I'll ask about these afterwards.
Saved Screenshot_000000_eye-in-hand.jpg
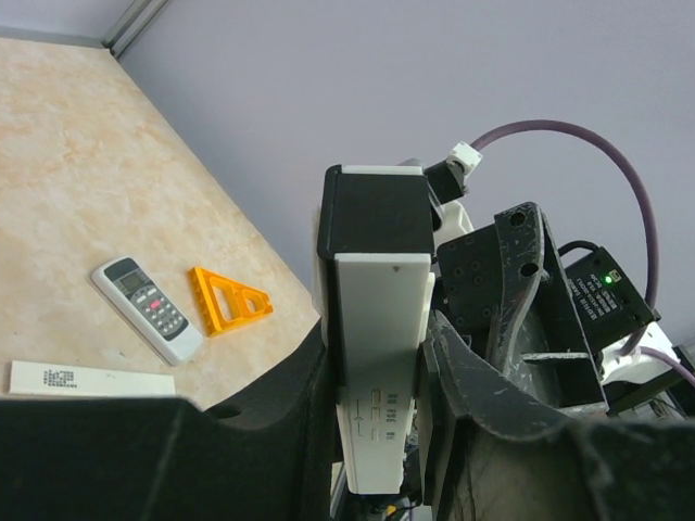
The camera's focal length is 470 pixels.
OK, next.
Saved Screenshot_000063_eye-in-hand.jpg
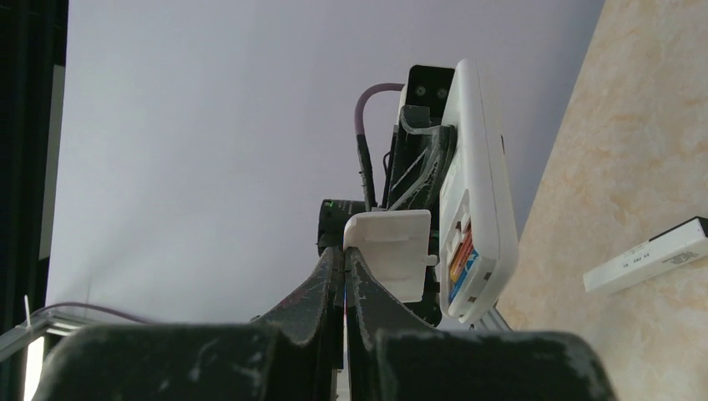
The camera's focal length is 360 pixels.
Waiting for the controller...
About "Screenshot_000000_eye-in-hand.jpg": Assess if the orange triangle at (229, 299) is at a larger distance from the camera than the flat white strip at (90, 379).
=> yes
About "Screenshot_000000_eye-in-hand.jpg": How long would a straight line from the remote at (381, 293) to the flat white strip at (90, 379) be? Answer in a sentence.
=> Between the remote at (381, 293) and the flat white strip at (90, 379), the distance is 439 millimetres.
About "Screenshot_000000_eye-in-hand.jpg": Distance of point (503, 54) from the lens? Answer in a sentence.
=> Point (503, 54) lies at roughly 698 millimetres from the camera.
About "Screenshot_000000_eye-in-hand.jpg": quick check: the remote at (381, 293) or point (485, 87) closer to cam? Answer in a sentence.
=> Weighing the remote at (381, 293) against point (485, 87) for camera distance, the nearer is the remote at (381, 293).
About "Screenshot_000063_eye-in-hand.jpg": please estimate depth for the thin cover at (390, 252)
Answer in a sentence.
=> The thin cover at (390, 252) has a depth from the camera of 151 millimetres.
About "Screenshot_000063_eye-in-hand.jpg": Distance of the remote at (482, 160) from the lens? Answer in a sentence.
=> The range from the camera to the remote at (482, 160) is 141 millimetres.
